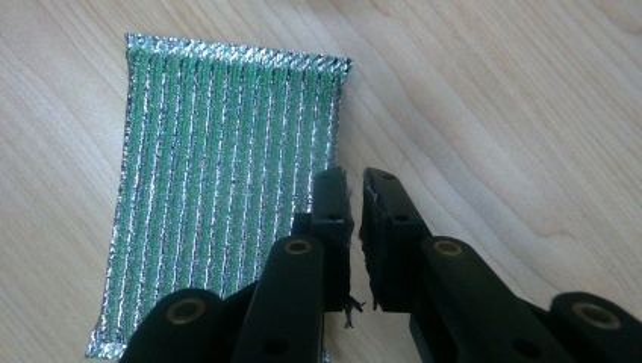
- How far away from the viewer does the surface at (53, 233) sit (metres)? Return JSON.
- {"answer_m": 0.137}
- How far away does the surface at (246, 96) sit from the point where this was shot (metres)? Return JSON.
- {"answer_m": 0.139}
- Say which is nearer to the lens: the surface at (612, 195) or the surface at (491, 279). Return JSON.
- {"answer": "surface at (491, 279)"}
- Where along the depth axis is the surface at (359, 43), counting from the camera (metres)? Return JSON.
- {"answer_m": 0.152}
